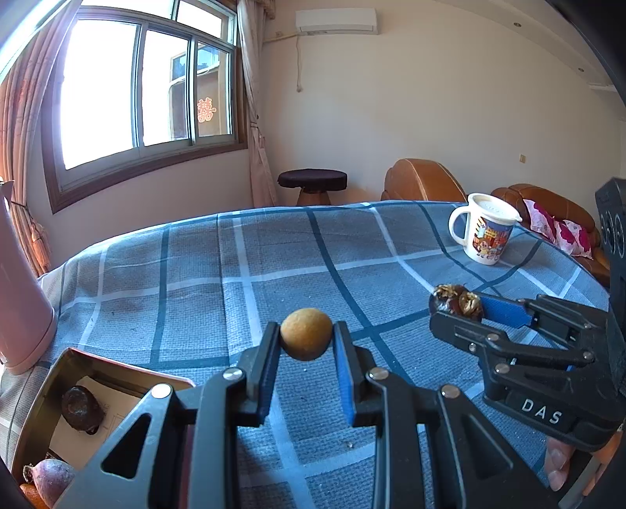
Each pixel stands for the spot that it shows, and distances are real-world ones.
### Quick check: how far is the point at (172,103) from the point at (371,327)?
1.776 m

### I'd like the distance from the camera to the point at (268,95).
1.983 m

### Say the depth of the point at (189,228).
0.298 m

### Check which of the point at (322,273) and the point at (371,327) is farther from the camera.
the point at (322,273)

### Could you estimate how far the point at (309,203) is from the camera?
2.022 m

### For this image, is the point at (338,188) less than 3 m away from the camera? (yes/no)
yes

